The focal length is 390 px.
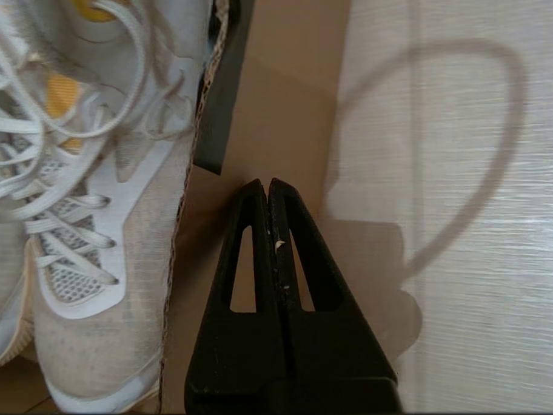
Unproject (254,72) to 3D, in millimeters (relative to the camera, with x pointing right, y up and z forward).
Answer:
(-8, 46, 133)

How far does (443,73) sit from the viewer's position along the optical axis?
201mm

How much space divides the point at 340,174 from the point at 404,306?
0.079 m

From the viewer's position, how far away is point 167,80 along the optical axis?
11.0cm

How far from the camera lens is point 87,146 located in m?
0.112

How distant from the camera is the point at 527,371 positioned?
20.3 cm

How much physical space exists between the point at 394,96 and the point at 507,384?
6.13 inches

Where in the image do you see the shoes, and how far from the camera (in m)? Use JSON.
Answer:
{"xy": [87, 228], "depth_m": 0.125}

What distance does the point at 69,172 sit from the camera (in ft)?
0.379

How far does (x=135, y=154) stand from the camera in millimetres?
116

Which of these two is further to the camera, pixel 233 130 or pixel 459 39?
pixel 459 39

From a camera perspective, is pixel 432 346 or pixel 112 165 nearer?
pixel 112 165

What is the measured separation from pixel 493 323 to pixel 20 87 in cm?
22.7

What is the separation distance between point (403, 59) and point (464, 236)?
0.311 ft

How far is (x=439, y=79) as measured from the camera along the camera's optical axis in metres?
0.202

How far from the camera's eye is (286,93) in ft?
0.511

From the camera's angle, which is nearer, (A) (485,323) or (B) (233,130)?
(B) (233,130)

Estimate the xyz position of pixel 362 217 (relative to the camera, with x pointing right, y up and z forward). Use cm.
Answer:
(4.6, -0.5, 21.9)
